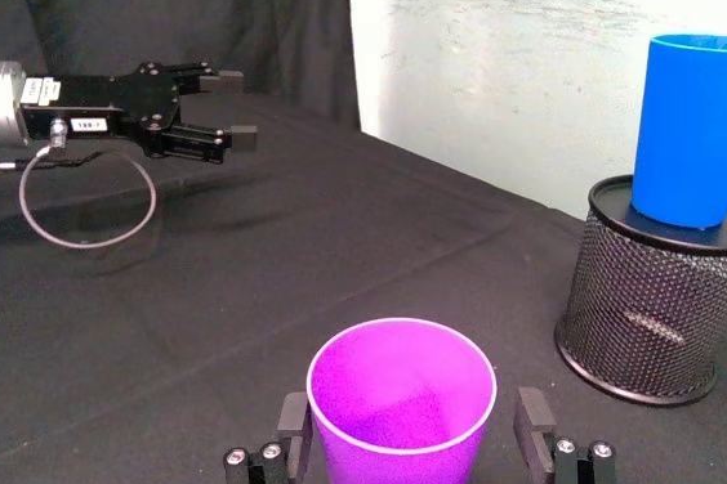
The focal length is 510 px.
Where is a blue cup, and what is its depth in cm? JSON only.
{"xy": [717, 90], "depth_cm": 20.6}
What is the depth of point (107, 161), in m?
0.569
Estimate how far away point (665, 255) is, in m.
0.229
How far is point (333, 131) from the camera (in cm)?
68.6
